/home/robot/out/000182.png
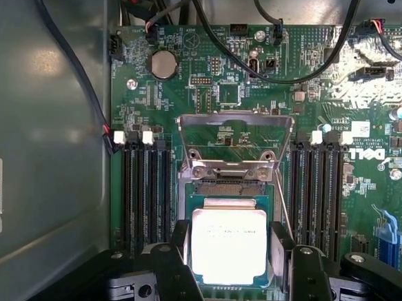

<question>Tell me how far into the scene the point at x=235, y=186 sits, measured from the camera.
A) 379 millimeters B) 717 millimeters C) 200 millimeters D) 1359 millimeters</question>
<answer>C) 200 millimeters</answer>
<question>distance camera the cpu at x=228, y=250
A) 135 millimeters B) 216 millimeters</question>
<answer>A) 135 millimeters</answer>
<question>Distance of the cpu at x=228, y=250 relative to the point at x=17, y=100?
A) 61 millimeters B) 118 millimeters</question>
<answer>B) 118 millimeters</answer>
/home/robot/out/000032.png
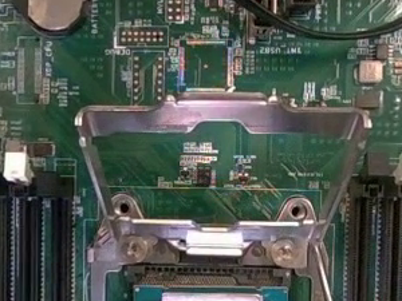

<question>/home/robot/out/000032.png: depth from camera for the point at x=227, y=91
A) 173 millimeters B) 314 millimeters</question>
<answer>A) 173 millimeters</answer>
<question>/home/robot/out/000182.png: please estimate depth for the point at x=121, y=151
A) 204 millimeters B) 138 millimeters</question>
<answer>A) 204 millimeters</answer>
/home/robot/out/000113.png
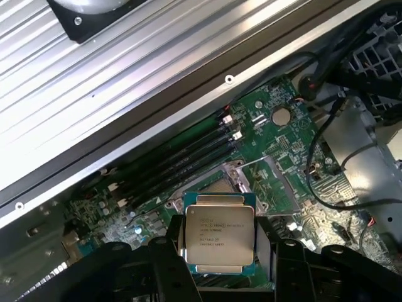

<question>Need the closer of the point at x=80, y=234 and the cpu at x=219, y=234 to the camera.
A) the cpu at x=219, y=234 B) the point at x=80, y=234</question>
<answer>A) the cpu at x=219, y=234</answer>
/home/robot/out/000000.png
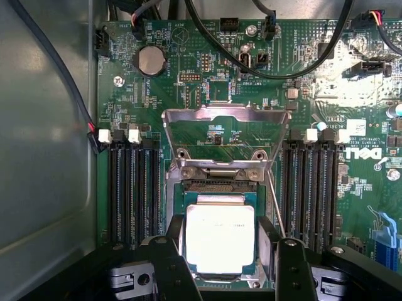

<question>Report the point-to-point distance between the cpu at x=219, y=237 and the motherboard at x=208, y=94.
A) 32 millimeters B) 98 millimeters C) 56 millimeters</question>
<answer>B) 98 millimeters</answer>
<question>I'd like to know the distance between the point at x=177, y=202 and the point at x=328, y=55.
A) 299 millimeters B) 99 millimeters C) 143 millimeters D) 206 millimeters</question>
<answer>C) 143 millimeters</answer>
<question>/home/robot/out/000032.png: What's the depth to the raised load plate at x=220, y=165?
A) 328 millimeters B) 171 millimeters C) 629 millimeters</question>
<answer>B) 171 millimeters</answer>
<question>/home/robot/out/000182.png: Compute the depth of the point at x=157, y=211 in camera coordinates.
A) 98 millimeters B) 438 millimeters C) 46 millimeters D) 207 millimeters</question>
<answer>D) 207 millimeters</answer>
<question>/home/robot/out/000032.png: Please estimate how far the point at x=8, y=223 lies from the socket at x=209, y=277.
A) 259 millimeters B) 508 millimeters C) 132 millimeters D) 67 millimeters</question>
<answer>D) 67 millimeters</answer>
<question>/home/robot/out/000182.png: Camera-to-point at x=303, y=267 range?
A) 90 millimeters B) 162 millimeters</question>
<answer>A) 90 millimeters</answer>
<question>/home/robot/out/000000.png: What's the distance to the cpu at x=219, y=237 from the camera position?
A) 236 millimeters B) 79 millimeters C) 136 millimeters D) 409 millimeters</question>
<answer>C) 136 millimeters</answer>
